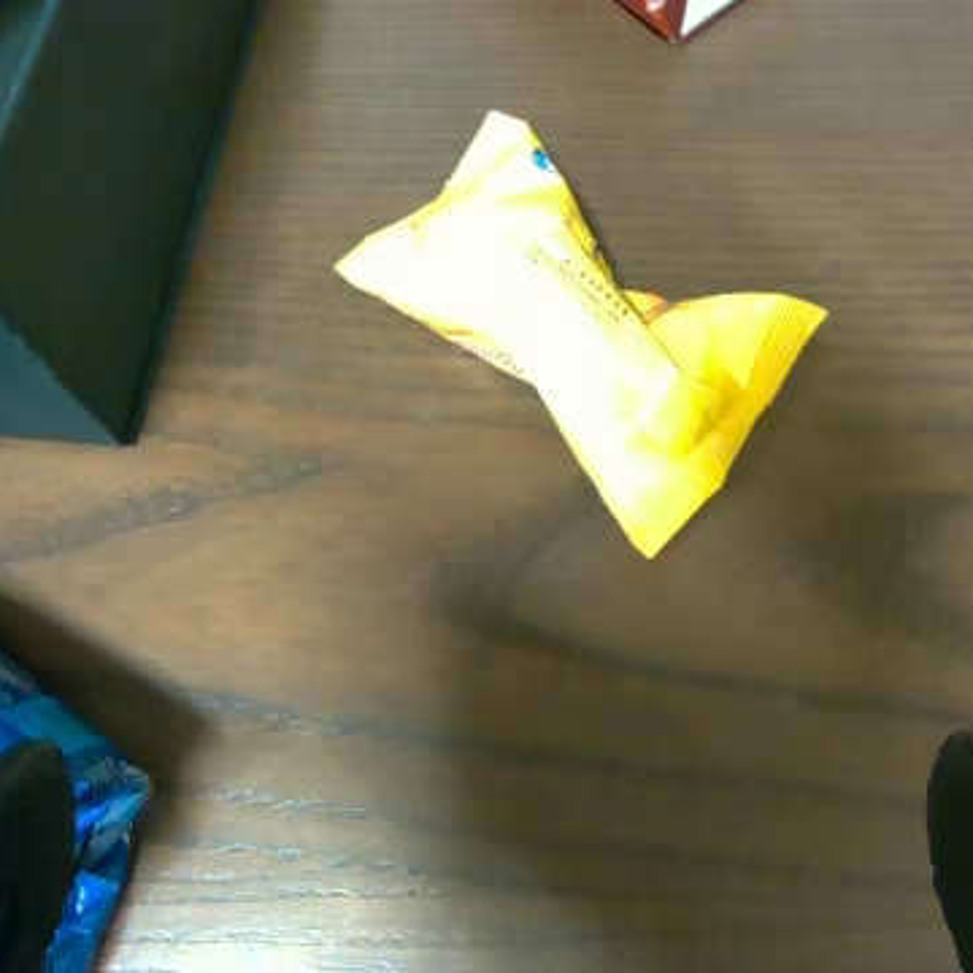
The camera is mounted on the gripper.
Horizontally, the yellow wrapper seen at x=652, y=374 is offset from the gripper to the right.
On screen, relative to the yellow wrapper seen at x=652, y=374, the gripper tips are lower.
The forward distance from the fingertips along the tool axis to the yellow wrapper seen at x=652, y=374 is 0.107 meters.
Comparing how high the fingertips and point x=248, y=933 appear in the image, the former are higher.
